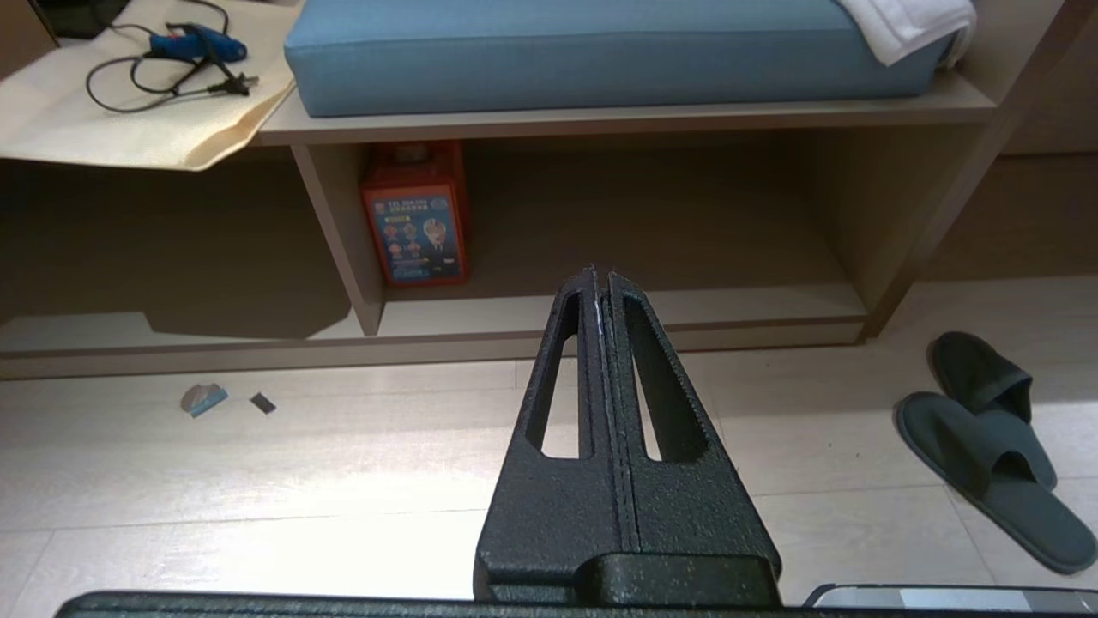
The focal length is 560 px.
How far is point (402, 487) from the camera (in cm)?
79.0
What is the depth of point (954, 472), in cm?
77.8
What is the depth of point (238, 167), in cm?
115.2
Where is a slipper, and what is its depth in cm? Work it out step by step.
Location: (981, 466)
Edge pixels: (976, 505), (1022, 453)
Size in pixels = sqrt((1022 - 976)**2 + (505 - 453)**2) = 69 px
Actual size ~ 9.2 cm
Depth = focal length * actual size / size in pixels = 560 * 9.2 / 69 = 74.7 cm
